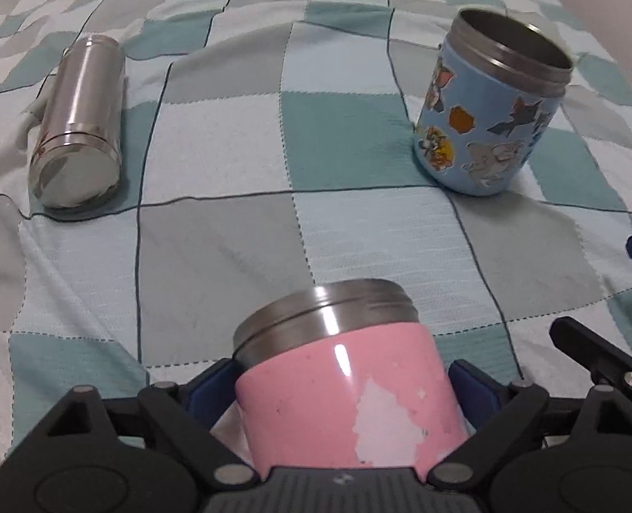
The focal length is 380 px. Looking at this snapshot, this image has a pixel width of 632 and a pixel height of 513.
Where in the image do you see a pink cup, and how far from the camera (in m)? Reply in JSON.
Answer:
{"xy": [342, 399], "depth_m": 0.099}

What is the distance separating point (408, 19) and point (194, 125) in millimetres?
271

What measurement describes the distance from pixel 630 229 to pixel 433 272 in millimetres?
209

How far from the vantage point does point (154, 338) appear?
0.180m

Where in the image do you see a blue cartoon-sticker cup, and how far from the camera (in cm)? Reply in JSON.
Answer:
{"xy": [491, 104], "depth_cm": 17.8}

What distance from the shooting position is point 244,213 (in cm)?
22.3

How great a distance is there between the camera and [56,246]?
0.197 metres

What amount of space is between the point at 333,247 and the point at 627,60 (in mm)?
1817

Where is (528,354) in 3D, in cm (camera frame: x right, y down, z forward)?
(12.1, 5.5, 18.5)

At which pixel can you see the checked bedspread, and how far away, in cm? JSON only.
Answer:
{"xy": [227, 250], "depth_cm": 21.0}

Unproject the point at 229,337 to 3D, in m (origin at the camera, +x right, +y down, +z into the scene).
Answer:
(-0.044, 0.041, 0.185)

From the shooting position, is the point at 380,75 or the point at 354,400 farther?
the point at 380,75

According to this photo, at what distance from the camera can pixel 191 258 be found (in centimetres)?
20.6

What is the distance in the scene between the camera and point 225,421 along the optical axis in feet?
0.516

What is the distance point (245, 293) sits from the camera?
0.197 m

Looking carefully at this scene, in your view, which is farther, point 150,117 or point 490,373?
point 150,117

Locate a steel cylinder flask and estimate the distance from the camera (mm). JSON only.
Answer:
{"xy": [78, 123], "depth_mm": 184}

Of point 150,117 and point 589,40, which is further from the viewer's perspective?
point 589,40

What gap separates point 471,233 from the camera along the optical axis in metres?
0.226

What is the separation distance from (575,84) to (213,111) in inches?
16.81

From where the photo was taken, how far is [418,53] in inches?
13.05
